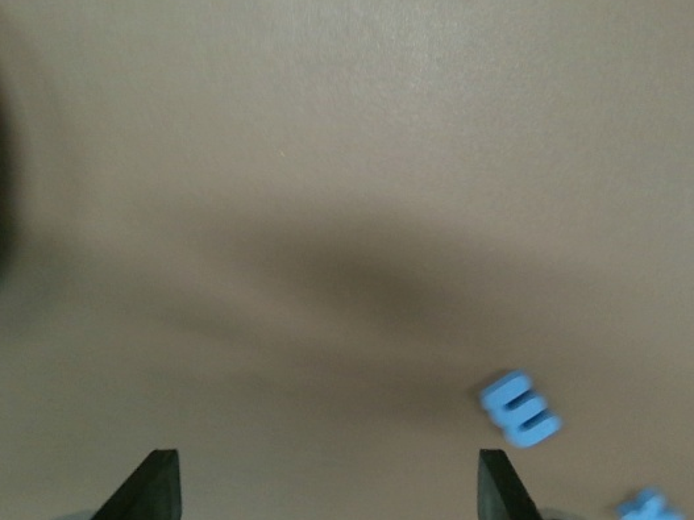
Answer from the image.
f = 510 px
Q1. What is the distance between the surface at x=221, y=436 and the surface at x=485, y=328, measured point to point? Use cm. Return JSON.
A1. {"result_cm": 14.4}

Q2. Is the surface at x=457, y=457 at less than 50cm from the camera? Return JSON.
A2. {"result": true}

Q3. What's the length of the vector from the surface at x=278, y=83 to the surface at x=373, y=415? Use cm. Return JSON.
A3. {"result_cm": 16.4}

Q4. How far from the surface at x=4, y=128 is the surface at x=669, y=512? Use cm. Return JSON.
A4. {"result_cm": 37.5}

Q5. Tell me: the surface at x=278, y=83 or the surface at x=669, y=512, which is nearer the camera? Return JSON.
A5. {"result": "surface at x=278, y=83"}

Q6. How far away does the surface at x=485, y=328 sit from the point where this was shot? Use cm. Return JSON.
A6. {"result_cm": 24.3}

